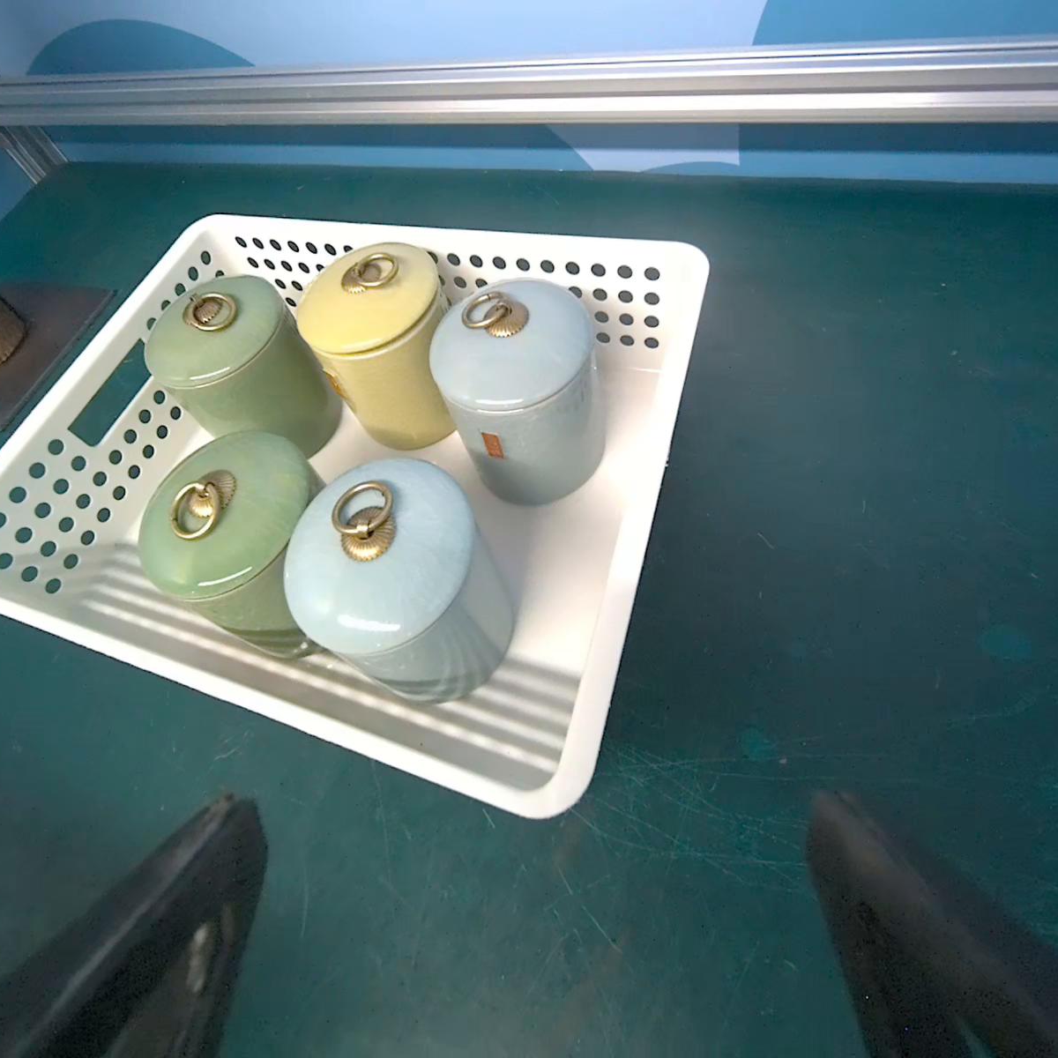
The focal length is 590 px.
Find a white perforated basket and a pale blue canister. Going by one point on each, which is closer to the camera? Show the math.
White perforated basket: pixel (33, 545), depth ≈ 32.3 cm
Pale blue canister: pixel (391, 575), depth ≈ 22.7 cm
Compare the depths: 22.7 < 32.3
Answer: pale blue canister
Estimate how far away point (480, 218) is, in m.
0.49
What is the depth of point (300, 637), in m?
0.30
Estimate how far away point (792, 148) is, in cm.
43.6
